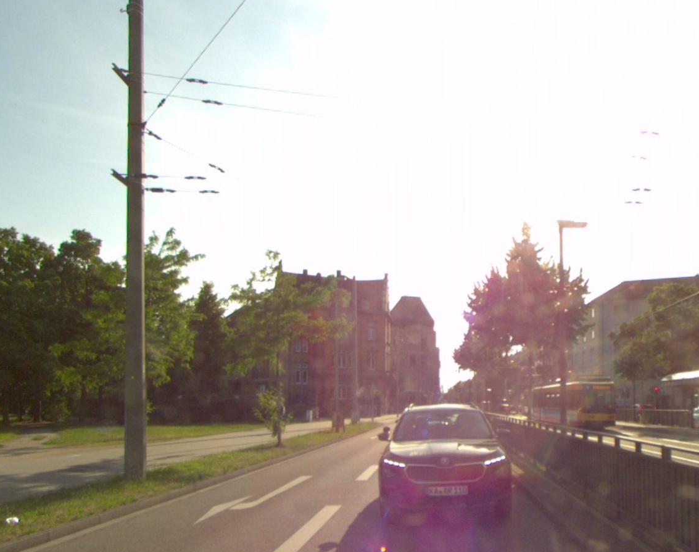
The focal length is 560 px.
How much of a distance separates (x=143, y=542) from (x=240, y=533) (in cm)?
117

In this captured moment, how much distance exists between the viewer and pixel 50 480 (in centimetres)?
1258

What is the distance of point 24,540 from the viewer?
7118 mm

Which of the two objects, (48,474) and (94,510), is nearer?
(94,510)

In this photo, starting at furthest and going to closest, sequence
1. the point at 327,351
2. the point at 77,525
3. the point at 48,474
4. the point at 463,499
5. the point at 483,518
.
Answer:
the point at 327,351 → the point at 48,474 → the point at 77,525 → the point at 483,518 → the point at 463,499

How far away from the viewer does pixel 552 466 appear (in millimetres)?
9281

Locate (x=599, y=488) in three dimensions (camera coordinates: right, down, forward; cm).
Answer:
(314, 258, 624)

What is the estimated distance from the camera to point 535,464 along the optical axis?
1091 cm

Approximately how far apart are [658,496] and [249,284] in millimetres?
17155

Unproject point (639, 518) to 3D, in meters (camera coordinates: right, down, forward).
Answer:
(2.93, 2.37, 4.91)

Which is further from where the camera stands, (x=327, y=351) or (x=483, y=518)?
(x=327, y=351)

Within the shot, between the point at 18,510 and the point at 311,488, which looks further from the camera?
the point at 311,488

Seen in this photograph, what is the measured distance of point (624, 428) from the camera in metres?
30.3

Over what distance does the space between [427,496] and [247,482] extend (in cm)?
735

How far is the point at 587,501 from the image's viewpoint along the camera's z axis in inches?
263

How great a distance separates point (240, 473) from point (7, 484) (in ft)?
15.0

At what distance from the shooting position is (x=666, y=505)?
425 cm

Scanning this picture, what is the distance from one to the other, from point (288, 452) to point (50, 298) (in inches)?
1204

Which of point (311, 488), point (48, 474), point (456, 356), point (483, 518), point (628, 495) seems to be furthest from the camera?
point (456, 356)

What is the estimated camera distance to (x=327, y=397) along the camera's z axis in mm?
64598

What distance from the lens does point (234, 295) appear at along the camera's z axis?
68.2ft

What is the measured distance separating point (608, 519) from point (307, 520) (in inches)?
168

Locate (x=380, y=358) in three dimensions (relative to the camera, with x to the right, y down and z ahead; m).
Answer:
(4.41, 10.19, 69.87)
